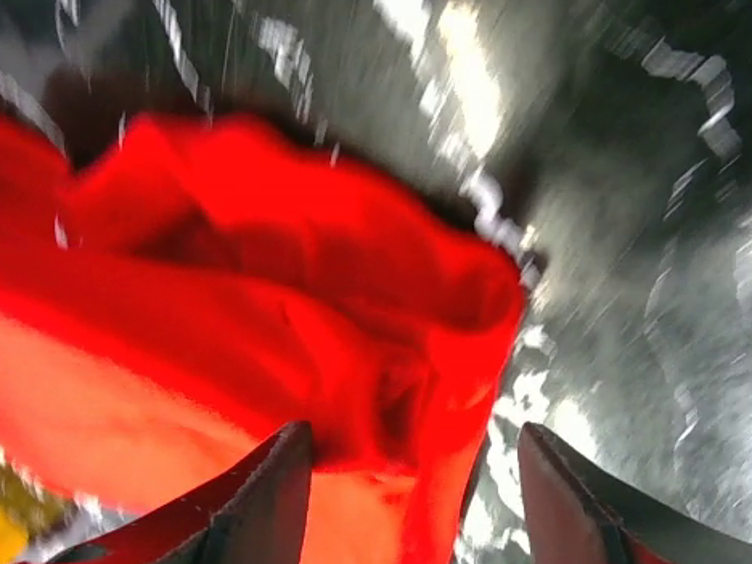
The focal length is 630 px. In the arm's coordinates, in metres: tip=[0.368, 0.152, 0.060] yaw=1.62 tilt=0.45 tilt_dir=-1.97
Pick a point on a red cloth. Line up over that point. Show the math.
Red cloth: pixel (245, 285)
Going straight down, the gripper lands at: (452, 374)
Gap right in the image: about -0.059 m
Gap up in the image: about 0.017 m
Image right, in the arm's axes = (cos(yaw), sin(yaw)) = (cos(1.62), sin(1.62)) = (-0.049, 0.999)
Image up, in the arm's axes = (-sin(yaw), cos(yaw)) = (-0.999, -0.049)
Move = gap right * image right + gap up * image up = -0.059 * (-0.049, 0.999) + 0.017 * (-0.999, -0.049) = (-0.014, -0.060) m
Target = tip + move = (0.368, 0.152) + (-0.014, -0.060) = (0.354, 0.092) m
Distance to move = sqrt((-0.014)^2 + (-0.060)^2) = 0.062 m
Lined up before the move (within 0.02 m)? 0.062 >= 0.02, so no
